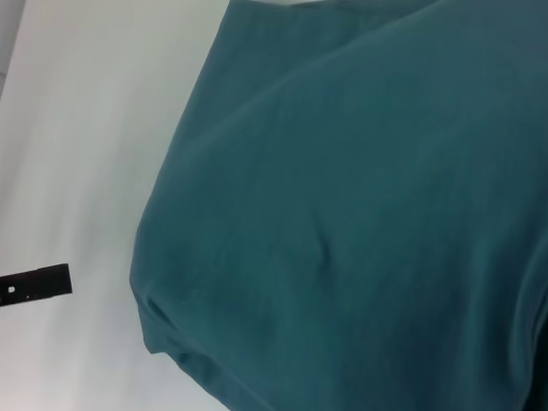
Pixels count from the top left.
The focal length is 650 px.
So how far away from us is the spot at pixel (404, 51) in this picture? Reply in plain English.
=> The depth of the spot at pixel (404, 51) is 320 mm.
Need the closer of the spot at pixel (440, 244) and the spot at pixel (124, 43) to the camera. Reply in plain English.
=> Measured from the camera, the closer of the spot at pixel (440, 244) and the spot at pixel (124, 43) is the spot at pixel (440, 244).
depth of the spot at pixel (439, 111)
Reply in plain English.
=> Measured from the camera, the spot at pixel (439, 111) is 298 mm away.
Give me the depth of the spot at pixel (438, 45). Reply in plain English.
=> By my estimate, the spot at pixel (438, 45) is 307 mm from the camera.
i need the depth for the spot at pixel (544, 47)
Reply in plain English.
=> The range from the camera to the spot at pixel (544, 47) is 268 mm.
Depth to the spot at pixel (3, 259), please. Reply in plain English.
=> The camera is separated from the spot at pixel (3, 259) by 663 mm.
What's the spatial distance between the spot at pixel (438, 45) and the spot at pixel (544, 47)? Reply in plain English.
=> The 3D distance between the spot at pixel (438, 45) and the spot at pixel (544, 47) comes to 52 mm.
